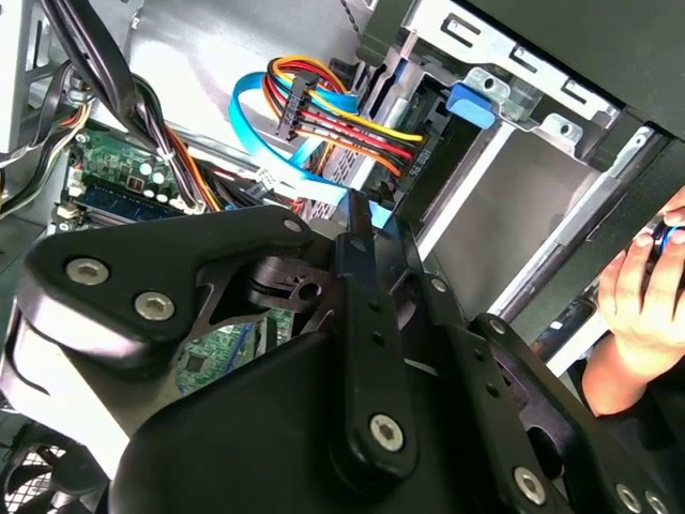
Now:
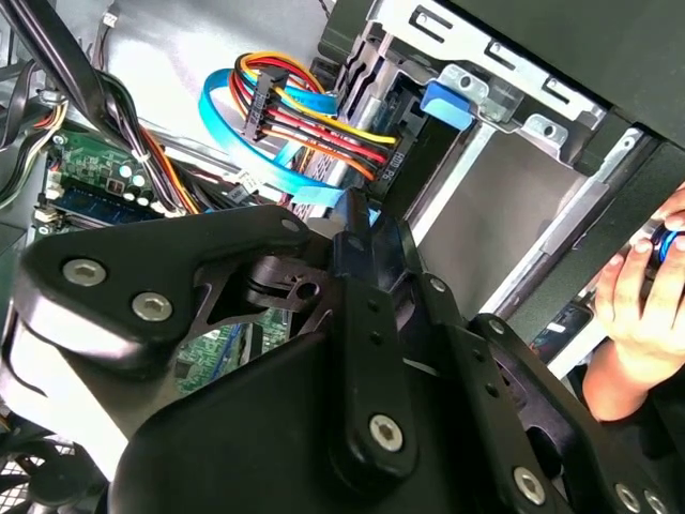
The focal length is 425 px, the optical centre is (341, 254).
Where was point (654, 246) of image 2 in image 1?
[655, 241]
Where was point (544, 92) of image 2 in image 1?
[563, 93]
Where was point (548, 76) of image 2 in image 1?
[567, 78]
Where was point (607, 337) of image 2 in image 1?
[608, 331]
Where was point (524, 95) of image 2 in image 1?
[543, 96]
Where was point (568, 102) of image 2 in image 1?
[585, 102]
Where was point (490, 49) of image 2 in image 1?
[515, 53]
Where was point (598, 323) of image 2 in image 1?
[600, 317]
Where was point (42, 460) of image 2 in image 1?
[62, 451]
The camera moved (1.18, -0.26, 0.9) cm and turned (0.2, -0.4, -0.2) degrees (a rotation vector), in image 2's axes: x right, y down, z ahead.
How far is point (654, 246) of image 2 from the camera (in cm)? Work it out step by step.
Match in image 1: (655, 241)
Lens distortion: small
Without the rotation = (655, 241) rotated by (-0.2, 0.4, 0.2) degrees = (660, 244)
Disparity in x = 660 − 654 = 6 px, too small to triangulate
Depth ≈ 35.0 cm
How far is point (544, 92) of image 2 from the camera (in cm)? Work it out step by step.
Match in image 1: (563, 93)
Lens distortion: small
Without the rotation = (563, 93) rotated by (-0.2, 0.4, 0.2) degrees = (567, 95)
Disparity in x = 567 − 544 = 23 px
Pixels from centre = 567 − 341 = 226 px
Depth = (focal length × move right − pixels from centre × move ahead) / disparity = (425 × 1.18 − 226 × 0.9) / 23 = (501.5 − 203.4) / 23 = 298.1 / 23 = 13.0 cm
